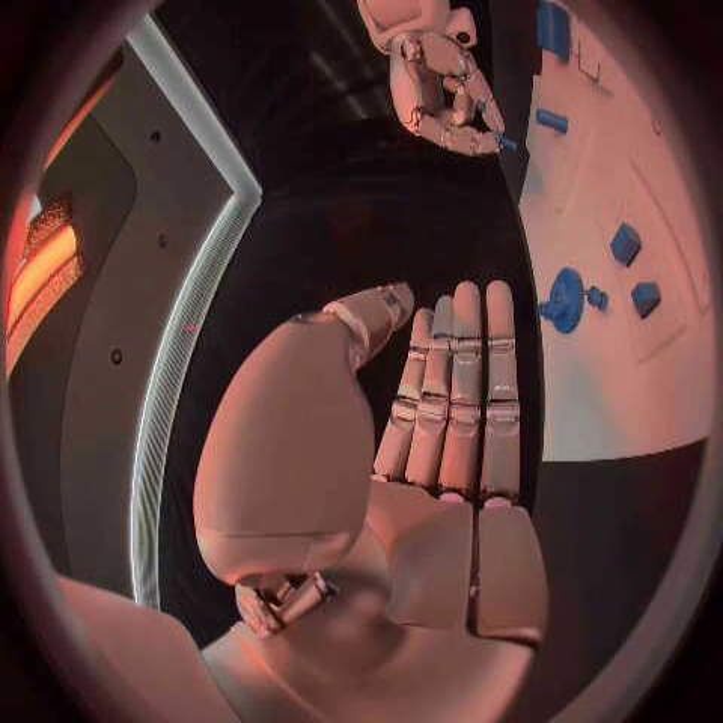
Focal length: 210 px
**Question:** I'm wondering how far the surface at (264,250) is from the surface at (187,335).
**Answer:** 0.611 m

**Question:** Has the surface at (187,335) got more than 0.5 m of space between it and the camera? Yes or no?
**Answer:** yes

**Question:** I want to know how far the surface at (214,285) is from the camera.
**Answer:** 1.062 m

